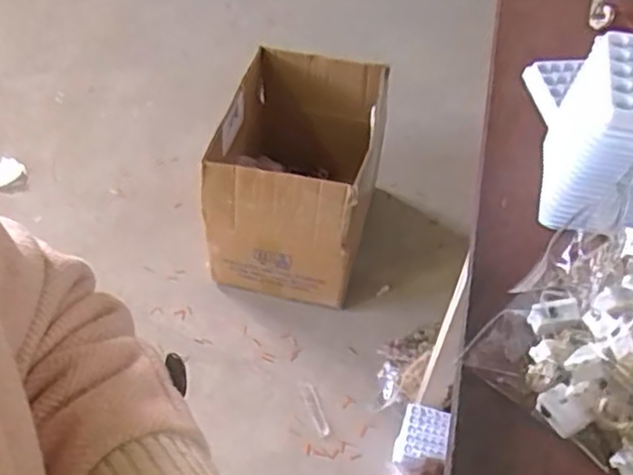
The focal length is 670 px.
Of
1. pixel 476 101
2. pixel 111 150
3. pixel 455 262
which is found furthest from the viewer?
pixel 476 101

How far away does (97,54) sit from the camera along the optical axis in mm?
1870

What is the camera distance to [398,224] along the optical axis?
1.51 meters

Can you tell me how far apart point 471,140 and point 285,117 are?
49.3 cm

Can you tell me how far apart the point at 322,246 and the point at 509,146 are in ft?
2.19

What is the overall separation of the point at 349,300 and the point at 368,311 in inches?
2.50

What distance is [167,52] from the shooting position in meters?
1.96

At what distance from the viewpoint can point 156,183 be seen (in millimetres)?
1529

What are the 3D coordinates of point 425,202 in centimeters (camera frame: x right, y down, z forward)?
(24.4, -7.3, 153.7)

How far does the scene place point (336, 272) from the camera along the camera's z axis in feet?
4.01

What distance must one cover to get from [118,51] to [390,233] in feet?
3.08

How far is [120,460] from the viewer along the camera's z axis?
0.910ft

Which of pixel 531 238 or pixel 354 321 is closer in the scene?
pixel 531 238

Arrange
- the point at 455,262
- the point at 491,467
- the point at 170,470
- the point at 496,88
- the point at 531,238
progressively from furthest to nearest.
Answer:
1. the point at 455,262
2. the point at 496,88
3. the point at 531,238
4. the point at 491,467
5. the point at 170,470

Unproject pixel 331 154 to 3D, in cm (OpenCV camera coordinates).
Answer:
(2.9, -16.8, 142.5)

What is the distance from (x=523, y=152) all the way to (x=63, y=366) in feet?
1.26

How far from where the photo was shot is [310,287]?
127.9 centimetres

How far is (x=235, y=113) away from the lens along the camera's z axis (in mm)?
1282

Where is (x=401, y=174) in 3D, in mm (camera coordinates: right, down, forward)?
(197, -141, 1591)

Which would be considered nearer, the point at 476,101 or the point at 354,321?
the point at 354,321

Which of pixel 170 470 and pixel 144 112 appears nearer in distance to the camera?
pixel 170 470

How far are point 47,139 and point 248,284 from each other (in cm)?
72.1

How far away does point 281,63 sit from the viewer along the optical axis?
137.5cm
